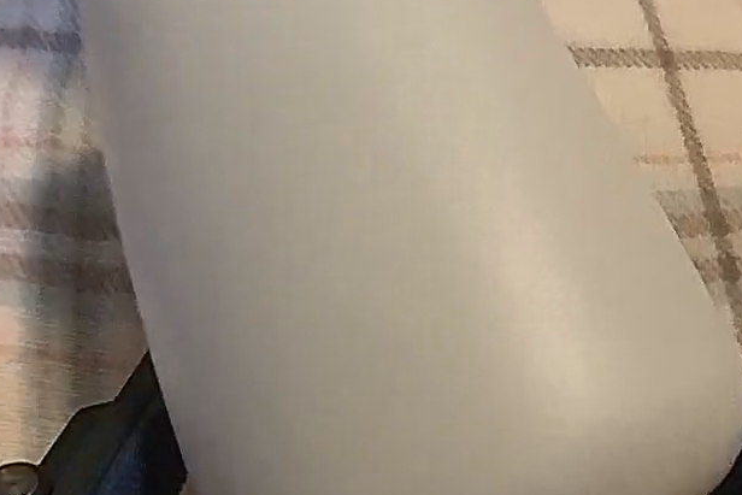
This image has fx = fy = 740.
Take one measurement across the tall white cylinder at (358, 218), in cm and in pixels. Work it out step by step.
Actual size ≈ 6.0 cm
Edges: (141, 306), (607, 119)
Apparent size = √((607 - 141)² + (306 - 119)²) = 502 px
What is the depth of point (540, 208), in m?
0.076
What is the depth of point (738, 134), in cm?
17.2
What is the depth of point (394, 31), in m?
0.082
